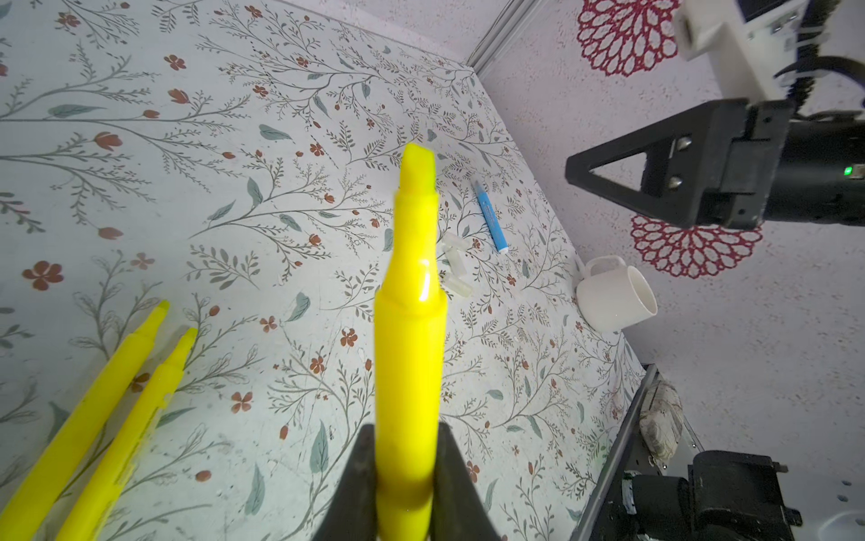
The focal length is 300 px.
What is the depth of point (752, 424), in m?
0.534
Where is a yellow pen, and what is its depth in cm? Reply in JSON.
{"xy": [58, 453], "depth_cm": 14.6}
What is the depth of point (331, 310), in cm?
26.3
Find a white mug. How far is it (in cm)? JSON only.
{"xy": [617, 301], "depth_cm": 48.7}
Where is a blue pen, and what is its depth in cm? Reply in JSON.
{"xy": [484, 204], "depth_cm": 46.0}
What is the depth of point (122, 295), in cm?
19.0
